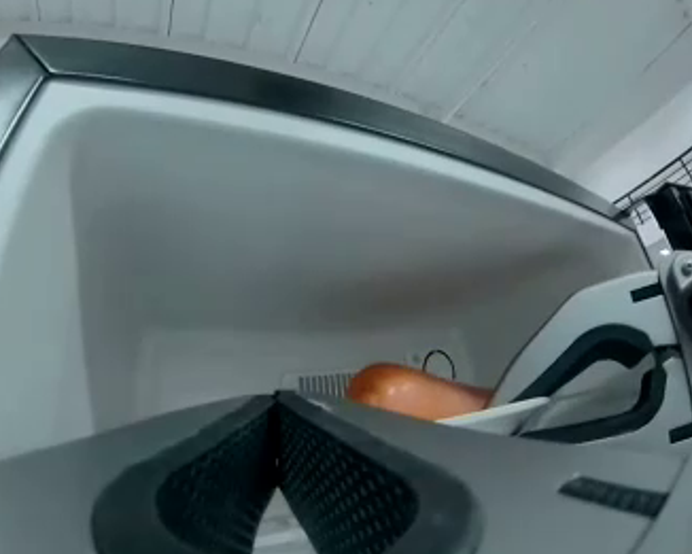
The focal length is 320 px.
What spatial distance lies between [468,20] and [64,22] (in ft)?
7.397

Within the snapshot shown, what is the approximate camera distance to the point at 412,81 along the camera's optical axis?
1.918 metres

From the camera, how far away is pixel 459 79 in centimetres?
196.1

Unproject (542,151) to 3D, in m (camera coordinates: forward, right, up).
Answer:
(2.884, 1.962, 1.154)

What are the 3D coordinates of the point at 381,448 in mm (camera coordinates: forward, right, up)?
(78, 10, -43)

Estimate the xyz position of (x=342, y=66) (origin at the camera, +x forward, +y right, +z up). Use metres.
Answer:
(1.705, 0.029, 1.254)

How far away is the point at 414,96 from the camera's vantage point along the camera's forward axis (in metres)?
2.037

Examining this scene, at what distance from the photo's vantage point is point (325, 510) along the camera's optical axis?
0.084 meters

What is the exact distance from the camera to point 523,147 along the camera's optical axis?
8.953 feet

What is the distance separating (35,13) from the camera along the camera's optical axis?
797 mm

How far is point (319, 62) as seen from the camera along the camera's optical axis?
164.1 centimetres

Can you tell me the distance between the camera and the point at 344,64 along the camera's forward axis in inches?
66.72

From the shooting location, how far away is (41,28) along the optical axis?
84.1 centimetres
